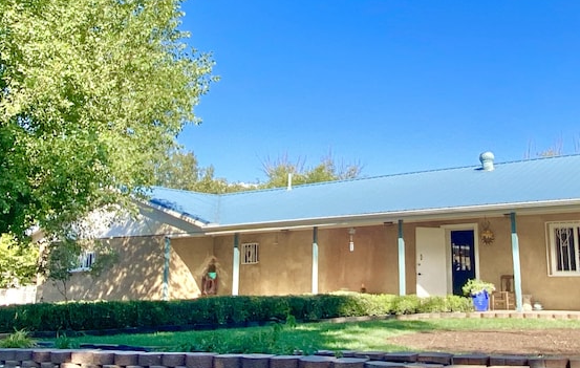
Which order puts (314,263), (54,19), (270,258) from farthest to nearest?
(270,258)
(314,263)
(54,19)

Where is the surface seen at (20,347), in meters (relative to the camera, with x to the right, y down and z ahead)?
(-3.24, 1.97, 8.65)

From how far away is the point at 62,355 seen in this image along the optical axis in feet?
25.2

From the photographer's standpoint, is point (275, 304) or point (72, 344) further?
point (275, 304)

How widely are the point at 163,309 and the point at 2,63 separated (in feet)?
16.8

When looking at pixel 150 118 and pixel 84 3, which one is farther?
pixel 150 118

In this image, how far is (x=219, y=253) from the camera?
2090 centimetres

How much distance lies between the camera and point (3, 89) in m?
11.6

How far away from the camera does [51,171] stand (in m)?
10.8

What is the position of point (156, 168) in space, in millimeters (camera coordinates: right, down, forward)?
(-3343, -439, 17199)

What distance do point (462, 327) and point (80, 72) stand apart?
25.4ft

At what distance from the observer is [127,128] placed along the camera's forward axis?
14.0 meters

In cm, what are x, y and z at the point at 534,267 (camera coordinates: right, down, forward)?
(562, 194, 1446)

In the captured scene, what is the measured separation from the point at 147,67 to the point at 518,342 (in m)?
9.42

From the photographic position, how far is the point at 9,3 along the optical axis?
37.9 feet

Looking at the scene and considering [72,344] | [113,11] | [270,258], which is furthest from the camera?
[270,258]

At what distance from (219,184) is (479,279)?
34.7m

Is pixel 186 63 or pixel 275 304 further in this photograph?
pixel 186 63

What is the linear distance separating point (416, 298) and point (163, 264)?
357 inches

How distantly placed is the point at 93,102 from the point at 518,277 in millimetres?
9083

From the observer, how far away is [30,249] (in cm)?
1971

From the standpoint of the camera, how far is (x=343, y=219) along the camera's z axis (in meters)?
16.2

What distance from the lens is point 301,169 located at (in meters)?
43.7
